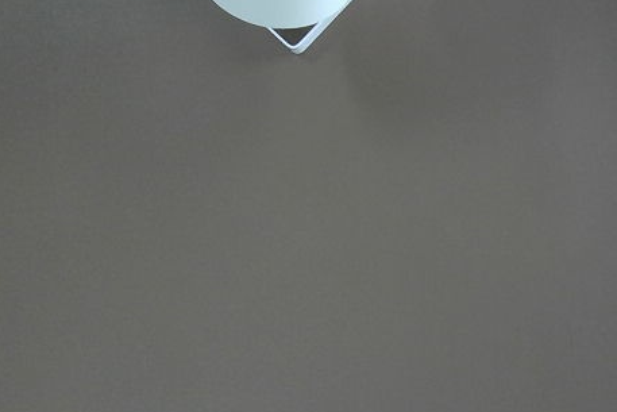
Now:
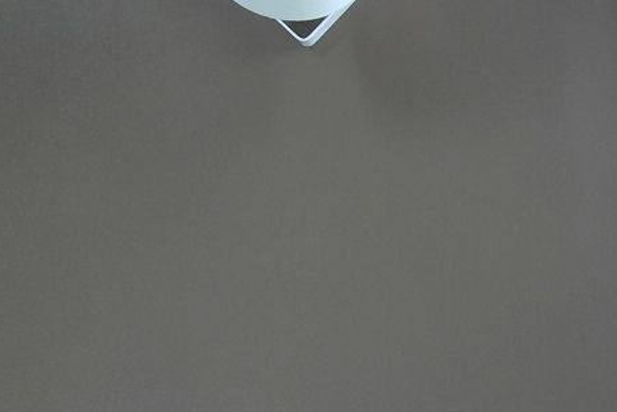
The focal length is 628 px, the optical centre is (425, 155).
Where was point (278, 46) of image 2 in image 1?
[268, 54]
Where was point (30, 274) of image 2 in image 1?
[20, 282]
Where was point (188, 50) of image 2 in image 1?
[178, 58]
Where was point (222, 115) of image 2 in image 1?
[212, 122]
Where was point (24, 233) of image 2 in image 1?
[15, 240]
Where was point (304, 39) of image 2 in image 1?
[294, 47]
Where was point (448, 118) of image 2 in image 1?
[437, 124]
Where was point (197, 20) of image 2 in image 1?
[187, 28]
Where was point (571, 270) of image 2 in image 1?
[560, 275]
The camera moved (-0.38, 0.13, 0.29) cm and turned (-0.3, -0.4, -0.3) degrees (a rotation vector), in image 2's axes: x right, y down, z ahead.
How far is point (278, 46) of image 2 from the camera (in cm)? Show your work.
Same point in image 1: (268, 54)
Lens distortion: small
Without the rotation = (268, 54) rotated by (0.3, 0.4, 0.3) degrees = (273, 50)
Disparity in x = 273 - 278 = -5 px, too small to triangulate
Depth ≈ 37.9 cm
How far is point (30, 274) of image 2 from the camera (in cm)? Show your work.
Same point in image 1: (20, 282)
Lens distortion: small
Without the rotation = (20, 282) rotated by (0.3, 0.4, 0.3) degrees = (26, 276)
Disparity in x = 26 - 30 = -4 px, too small to triangulate
Depth ≈ 36.9 cm
